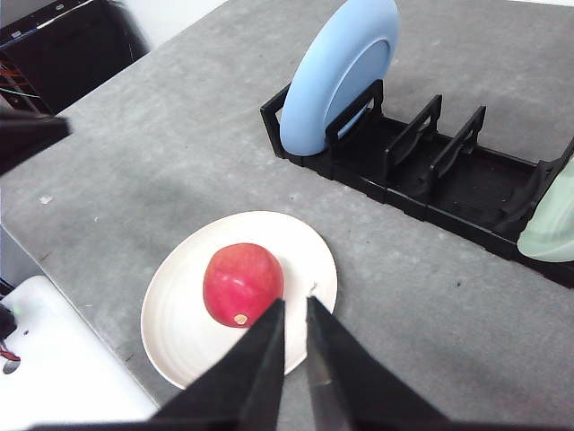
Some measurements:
Which is the closer of the two, the spot at pixel (293,145) or the spot at pixel (228,414)? -> The spot at pixel (228,414).
The spot at pixel (556,310) and the spot at pixel (24,29): which one is nearer to the camera? -> The spot at pixel (556,310).
How much distance separates the camera from the spot at pixel (310,107)? -> 40.4 cm.
The spot at pixel (159,367) and the spot at pixel (480,137): which is further from the camera? -> The spot at pixel (480,137).
Please compute the straight-line distance between the spot at pixel (24,29) and the spot at pixel (159,367). -> 141.1 cm.
